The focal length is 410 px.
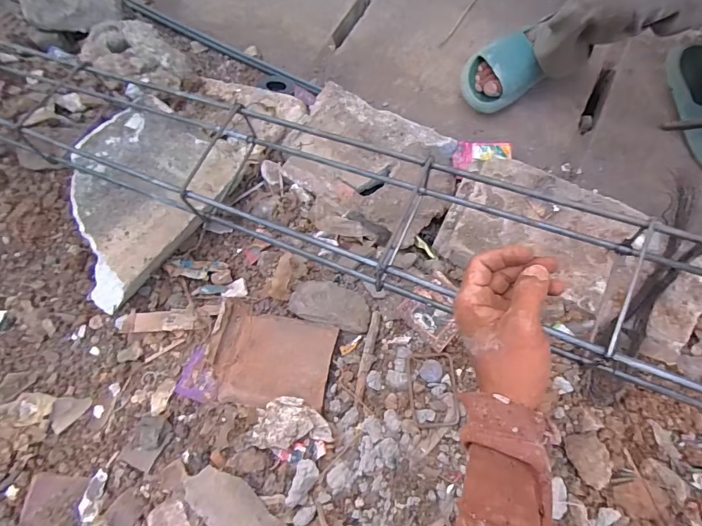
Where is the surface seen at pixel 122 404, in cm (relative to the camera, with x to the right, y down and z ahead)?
(-31.5, 19.5, 58.3)

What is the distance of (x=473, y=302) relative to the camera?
304 millimetres

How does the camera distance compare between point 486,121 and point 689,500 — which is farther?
point 486,121

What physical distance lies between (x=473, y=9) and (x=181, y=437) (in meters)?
1.09

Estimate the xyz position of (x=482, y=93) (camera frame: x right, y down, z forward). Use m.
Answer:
(0.272, -0.349, 0.816)

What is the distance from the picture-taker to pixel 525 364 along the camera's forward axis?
0.27 m

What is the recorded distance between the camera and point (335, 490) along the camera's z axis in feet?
1.61

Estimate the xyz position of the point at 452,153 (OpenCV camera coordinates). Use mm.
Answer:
(200, -215, 780)

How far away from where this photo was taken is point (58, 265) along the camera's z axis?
65.8cm

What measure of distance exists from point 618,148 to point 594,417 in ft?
1.85

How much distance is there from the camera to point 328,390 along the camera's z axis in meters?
0.55

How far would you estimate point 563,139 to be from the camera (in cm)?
82.7

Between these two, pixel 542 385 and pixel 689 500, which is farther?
pixel 689 500

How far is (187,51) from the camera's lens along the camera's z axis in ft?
3.35

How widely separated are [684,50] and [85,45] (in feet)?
4.06

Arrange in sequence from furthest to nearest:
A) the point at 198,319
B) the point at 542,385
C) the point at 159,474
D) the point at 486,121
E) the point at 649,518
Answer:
the point at 486,121, the point at 198,319, the point at 159,474, the point at 649,518, the point at 542,385

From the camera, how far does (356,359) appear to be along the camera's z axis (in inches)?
22.29

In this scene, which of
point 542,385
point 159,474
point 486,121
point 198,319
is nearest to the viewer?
point 542,385

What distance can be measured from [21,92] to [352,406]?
82.7 centimetres

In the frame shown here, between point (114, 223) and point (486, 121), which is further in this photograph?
point (486, 121)

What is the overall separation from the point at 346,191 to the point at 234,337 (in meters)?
0.30

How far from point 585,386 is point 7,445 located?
0.77 metres

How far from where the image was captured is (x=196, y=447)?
21.41 inches
